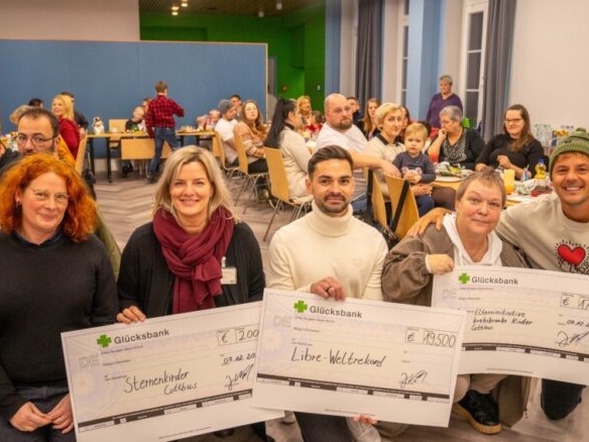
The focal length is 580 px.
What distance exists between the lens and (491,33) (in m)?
7.75

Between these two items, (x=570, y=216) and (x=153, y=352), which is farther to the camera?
(x=570, y=216)

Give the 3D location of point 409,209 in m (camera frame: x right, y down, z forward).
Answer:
(0.77, -0.08, 3.87)

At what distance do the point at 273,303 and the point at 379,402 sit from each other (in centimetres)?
52

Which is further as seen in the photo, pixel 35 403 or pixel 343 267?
pixel 343 267

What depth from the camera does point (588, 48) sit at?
6.41m

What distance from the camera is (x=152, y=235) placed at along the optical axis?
2.12m

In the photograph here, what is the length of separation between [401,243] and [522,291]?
0.49 meters

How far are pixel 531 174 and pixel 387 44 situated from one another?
7256 millimetres

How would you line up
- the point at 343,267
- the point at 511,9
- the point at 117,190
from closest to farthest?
the point at 343,267
the point at 511,9
the point at 117,190

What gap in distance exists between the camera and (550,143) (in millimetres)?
6874

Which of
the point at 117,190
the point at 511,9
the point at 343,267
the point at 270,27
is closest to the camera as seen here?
the point at 343,267

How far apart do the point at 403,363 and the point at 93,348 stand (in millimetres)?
1059

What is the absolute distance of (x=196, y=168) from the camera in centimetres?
213

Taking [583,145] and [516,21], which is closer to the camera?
[583,145]

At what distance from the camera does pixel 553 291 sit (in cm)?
224

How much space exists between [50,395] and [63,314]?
28 centimetres

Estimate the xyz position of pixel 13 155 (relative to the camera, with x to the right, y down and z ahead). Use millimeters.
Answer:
(-1679, -389, 3419)

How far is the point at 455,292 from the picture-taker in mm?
2207

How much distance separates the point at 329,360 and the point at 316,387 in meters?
0.10

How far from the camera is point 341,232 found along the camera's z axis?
2.26 metres

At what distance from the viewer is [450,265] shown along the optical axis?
2.14 m

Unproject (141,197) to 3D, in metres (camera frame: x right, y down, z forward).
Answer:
(-2.19, -0.34, 8.22)
